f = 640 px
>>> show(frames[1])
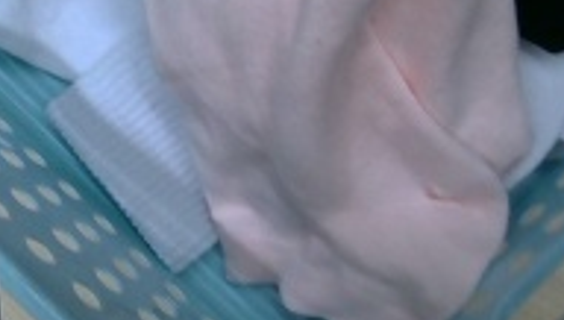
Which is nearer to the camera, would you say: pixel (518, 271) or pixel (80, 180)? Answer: pixel (518, 271)
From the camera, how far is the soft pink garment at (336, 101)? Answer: approximately 173 millimetres
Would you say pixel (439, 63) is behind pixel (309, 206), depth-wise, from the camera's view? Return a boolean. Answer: false
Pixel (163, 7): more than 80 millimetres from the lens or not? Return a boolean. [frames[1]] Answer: true
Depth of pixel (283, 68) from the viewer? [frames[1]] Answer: approximately 172 millimetres
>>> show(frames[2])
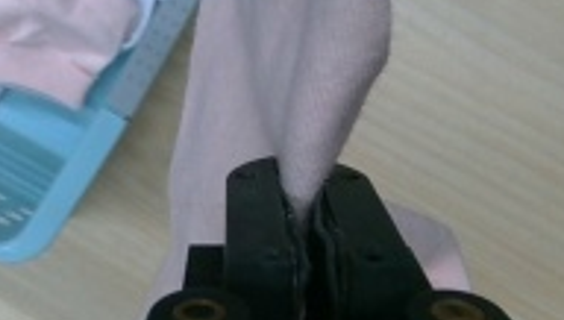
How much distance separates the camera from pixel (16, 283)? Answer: approximately 293 millimetres
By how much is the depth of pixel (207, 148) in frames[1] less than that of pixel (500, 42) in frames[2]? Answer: 122 millimetres
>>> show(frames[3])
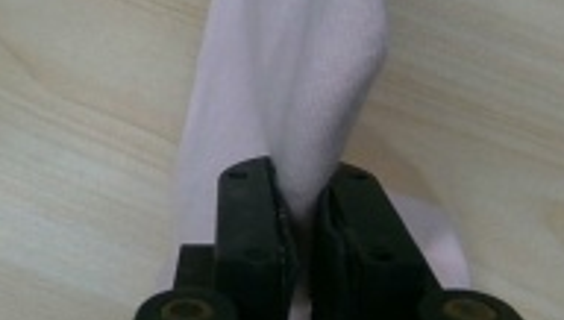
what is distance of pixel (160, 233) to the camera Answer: approximately 168 millimetres
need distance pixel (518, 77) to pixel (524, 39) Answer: approximately 9 millimetres
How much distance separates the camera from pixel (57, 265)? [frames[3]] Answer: approximately 170 millimetres
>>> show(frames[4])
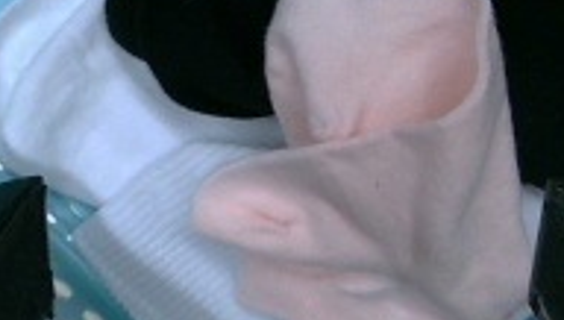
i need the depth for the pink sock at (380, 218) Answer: approximately 168 millimetres
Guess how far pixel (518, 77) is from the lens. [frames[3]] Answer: approximately 162 millimetres
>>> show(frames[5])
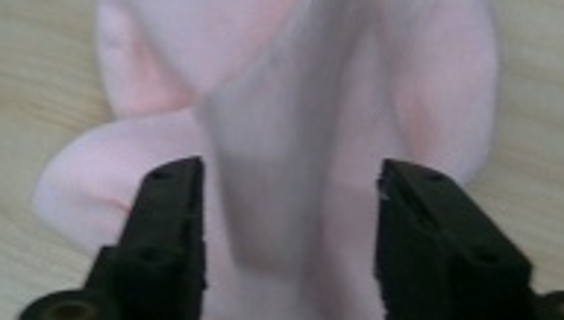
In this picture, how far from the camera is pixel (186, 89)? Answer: approximately 144 millimetres
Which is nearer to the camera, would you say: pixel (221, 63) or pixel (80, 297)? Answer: pixel (80, 297)
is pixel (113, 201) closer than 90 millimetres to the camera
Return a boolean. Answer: false
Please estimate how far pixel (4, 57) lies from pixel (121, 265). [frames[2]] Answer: approximately 108 millimetres
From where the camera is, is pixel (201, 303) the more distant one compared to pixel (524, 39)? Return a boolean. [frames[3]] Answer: false
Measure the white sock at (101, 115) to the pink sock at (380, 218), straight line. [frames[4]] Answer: approximately 103 millimetres
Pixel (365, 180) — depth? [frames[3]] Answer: approximately 106 millimetres
